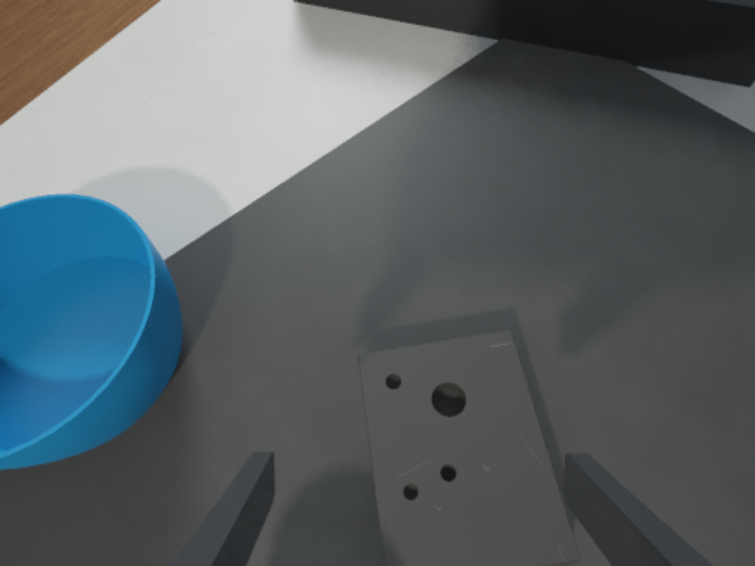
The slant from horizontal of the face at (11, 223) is 86°.
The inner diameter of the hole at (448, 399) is 13 millimeters.
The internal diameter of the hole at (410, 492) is 5 millimeters.
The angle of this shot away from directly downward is 28°.
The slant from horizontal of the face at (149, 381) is 78°.
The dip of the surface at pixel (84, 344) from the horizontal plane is 0°.
